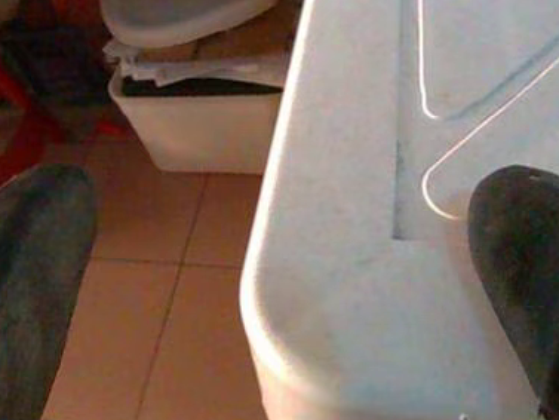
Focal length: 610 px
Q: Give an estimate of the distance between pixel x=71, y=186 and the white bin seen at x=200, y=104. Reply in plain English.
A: The Euclidean distance from pixel x=71, y=186 to the white bin seen at x=200, y=104 measures 79.9 cm.
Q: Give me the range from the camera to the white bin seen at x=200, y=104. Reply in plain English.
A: Looking through the camera, the white bin seen at x=200, y=104 is about 87.2 cm away.
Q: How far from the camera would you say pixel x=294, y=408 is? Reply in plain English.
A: The range from the camera to pixel x=294, y=408 is 10.7 cm.
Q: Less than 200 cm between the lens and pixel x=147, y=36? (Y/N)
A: Y.
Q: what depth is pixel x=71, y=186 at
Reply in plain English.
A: Measured from the camera, pixel x=71, y=186 is 9.1 cm away.
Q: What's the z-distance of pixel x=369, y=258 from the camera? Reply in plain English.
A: Looking through the camera, pixel x=369, y=258 is about 11.1 cm away.
